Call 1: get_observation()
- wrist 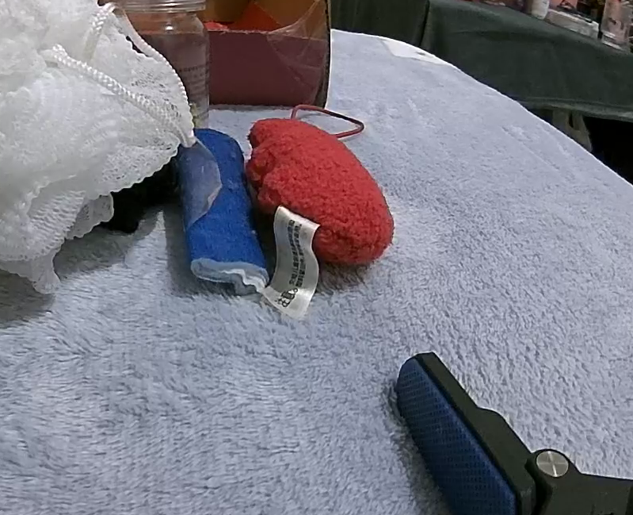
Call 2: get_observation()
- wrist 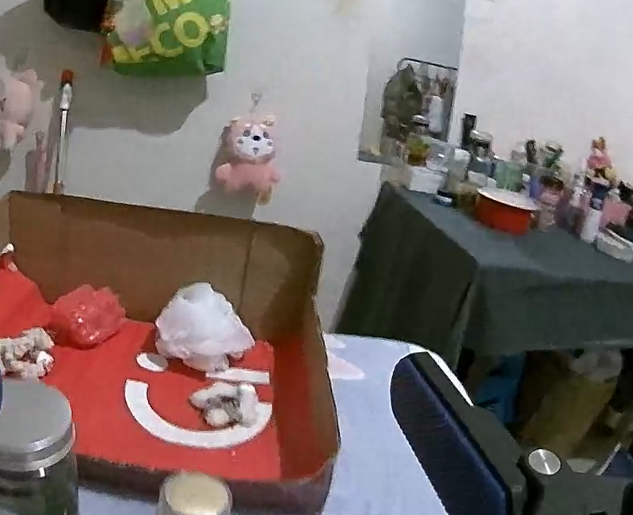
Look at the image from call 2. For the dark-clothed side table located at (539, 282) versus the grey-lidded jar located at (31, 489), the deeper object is the dark-clothed side table.
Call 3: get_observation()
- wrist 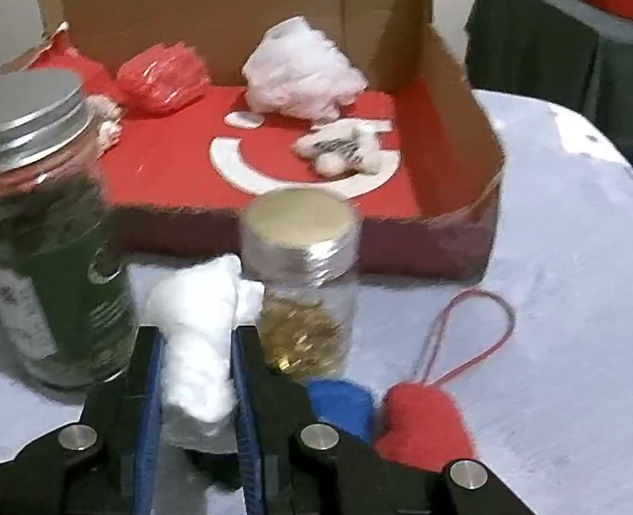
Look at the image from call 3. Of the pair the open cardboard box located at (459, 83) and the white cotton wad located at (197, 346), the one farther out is the open cardboard box.
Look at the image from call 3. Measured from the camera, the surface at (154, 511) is 152 mm away.
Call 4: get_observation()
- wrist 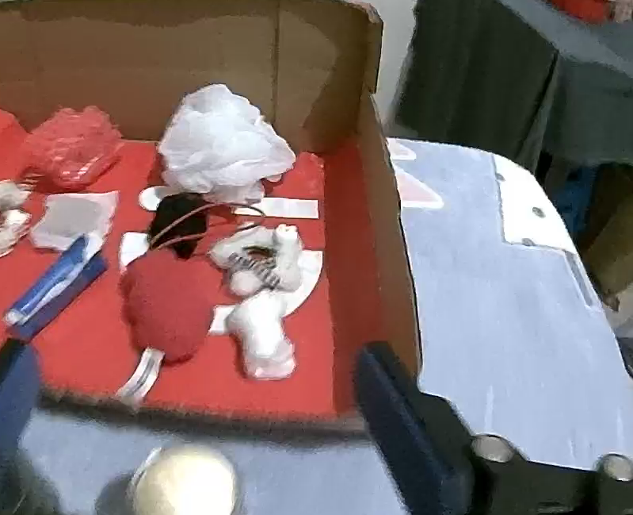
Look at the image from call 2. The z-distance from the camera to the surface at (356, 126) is 1469 mm.
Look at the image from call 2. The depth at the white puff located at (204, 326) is 463 mm.
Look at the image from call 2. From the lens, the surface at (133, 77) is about 1309 mm away.
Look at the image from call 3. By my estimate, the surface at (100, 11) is 401 mm from the camera.
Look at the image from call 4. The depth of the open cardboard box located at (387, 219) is 283 mm.
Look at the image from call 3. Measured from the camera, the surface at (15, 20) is 1254 mm away.
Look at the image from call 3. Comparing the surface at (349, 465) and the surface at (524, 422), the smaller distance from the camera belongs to the surface at (349, 465).
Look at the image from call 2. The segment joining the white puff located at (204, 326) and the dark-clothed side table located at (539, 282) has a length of 751 mm.
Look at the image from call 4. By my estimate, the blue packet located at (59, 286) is 259 mm from the camera.
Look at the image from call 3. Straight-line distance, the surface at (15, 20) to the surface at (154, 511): 1680 mm.
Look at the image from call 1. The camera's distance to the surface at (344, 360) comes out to 130 mm.
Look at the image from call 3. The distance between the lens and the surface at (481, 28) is 1232 mm.
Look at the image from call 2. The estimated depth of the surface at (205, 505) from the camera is 238 mm.
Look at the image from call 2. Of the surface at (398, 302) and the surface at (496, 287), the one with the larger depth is the surface at (398, 302).
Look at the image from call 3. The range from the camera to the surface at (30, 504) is 56 mm.
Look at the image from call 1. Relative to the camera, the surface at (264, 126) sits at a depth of 176 mm.
